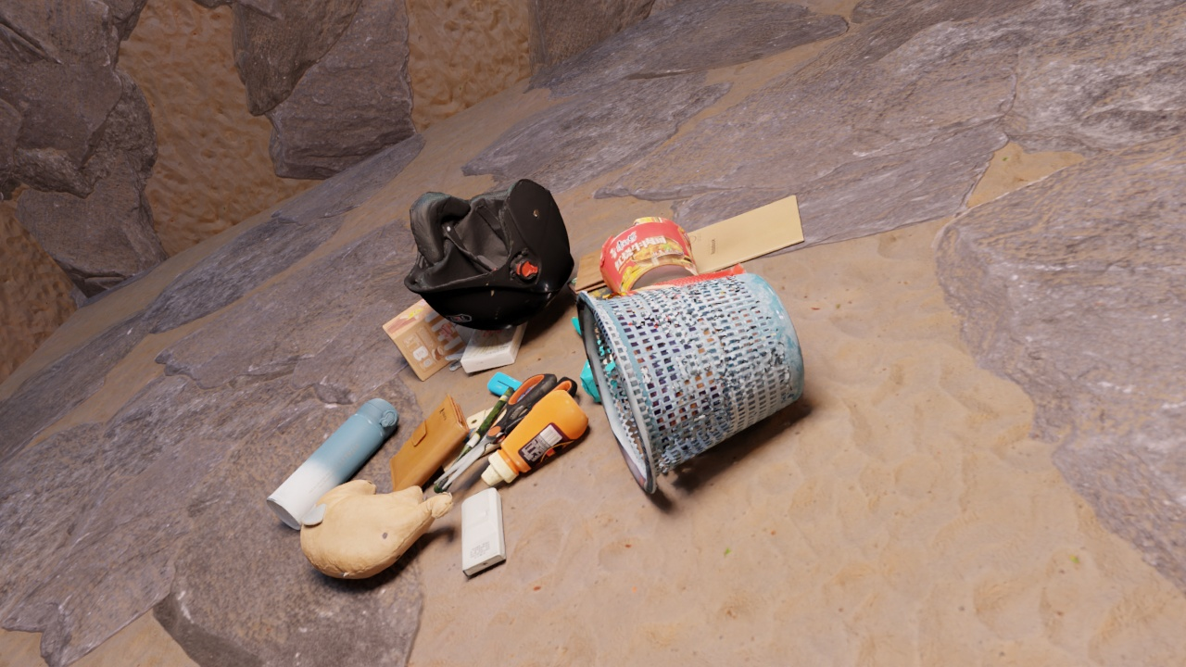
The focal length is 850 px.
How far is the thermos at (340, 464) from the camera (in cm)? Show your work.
Edge pixels: (279, 518), (392, 404)
True size across the view ≈ 23.3 cm
Size in pixels = √((392 - 279)² + (518 - 404)²) = 161 px
Distance from the camera = focal length × true size / size in pixels = 850 × 23.3 / 161 = 123.0 cm
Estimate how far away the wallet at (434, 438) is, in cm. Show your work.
Edge pixels: (461, 410), (392, 489)
True size across the view ≈ 14.3 cm
Size in pixels = √((461 - 392)² + (489 - 410)²) = 105 px
Distance from the camera = focal length × true size / size in pixels = 850 × 14.3 / 105 = 115.8 cm
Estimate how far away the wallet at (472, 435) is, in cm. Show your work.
Edge pixels: (502, 399), (445, 469)
True size across the view ≈ 12.3 cm
Size in pixels = √((502 - 445)² + (469 - 399)²) = 90 px
Distance from the camera = focal length × true size / size in pixels = 850 × 12.3 / 90 = 116.2 cm
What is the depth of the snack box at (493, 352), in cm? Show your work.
Edge pixels: (465, 372), (526, 323)
True size across the view ≈ 12.6 cm
Size in pixels = √((526 - 465)² + (372 - 323)²) = 78 px
Distance from the camera = focal length × true size / size in pixels = 850 × 12.6 / 78 = 137.3 cm
